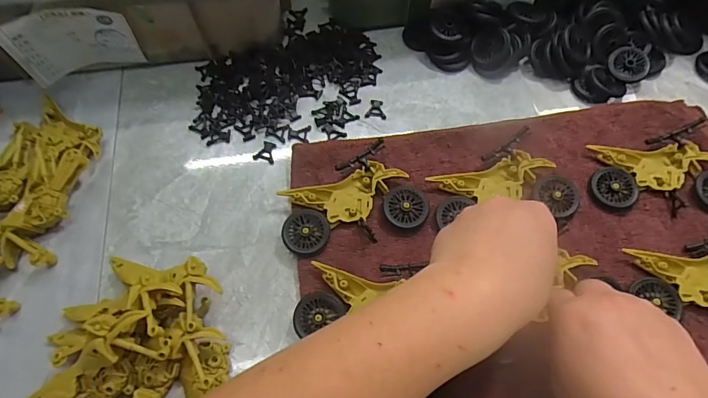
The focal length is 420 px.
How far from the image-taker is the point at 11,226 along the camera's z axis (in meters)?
0.330

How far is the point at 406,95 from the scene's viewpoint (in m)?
0.419

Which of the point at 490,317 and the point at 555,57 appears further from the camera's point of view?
the point at 555,57

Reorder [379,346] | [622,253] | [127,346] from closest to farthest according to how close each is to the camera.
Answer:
1. [379,346]
2. [127,346]
3. [622,253]

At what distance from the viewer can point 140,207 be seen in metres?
0.367

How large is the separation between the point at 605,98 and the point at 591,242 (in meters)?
0.164

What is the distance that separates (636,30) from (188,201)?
47.3 cm

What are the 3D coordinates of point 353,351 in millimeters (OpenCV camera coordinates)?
(0, 72, 201)

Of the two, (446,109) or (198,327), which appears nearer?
(198,327)

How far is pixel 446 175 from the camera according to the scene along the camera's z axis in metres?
0.364

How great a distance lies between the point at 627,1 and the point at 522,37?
119 mm

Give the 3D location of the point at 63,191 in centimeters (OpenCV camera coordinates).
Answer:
(-24.2, -0.6, 35.2)

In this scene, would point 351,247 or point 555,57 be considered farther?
point 555,57

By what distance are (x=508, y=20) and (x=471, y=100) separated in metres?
0.089

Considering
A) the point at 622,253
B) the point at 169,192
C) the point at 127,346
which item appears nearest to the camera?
the point at 127,346

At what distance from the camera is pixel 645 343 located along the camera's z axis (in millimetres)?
222

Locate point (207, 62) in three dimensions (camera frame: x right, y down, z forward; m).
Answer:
(-0.151, -0.141, 0.437)

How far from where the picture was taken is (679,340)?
0.229 m

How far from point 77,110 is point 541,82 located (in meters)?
0.460

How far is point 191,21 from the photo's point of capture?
15.40 inches

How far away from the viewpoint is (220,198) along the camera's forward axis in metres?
0.370

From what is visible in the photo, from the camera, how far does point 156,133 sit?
1.320ft

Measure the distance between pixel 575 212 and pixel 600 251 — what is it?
0.036m
